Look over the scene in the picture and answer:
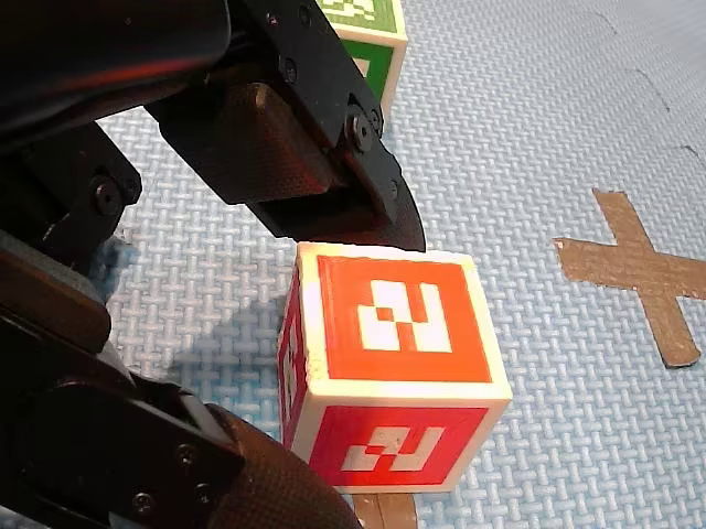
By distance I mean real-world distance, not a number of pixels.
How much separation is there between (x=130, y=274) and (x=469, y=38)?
195mm

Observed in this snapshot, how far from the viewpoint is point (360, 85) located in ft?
0.43

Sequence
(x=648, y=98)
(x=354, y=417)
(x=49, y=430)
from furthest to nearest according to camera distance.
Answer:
(x=648, y=98) → (x=354, y=417) → (x=49, y=430)

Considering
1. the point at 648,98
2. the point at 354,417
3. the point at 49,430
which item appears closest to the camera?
the point at 49,430

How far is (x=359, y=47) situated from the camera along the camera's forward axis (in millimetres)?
216

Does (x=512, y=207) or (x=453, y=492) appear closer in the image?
(x=453, y=492)

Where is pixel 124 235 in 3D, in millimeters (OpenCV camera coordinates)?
(-49, -17, 192)

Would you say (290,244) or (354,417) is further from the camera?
(290,244)

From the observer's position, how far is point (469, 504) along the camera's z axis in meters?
0.16

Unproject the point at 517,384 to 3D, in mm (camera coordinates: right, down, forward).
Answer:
(55, 22, 186)

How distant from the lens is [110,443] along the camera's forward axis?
3.21 inches

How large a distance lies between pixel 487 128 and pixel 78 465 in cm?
21.3

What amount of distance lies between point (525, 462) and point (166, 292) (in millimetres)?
99

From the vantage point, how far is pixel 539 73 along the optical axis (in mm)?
289

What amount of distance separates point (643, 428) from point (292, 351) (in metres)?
0.11

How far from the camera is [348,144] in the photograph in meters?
0.13

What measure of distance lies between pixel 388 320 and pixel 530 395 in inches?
2.80

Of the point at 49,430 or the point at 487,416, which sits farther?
the point at 487,416

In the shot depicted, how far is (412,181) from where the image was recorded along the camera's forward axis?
22.9 cm

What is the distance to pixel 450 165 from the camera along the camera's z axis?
238mm

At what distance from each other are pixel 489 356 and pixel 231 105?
0.209 feet

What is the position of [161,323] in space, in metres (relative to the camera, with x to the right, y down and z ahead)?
(-0.035, 0.006, 0.177)

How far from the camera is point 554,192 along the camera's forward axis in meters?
0.24
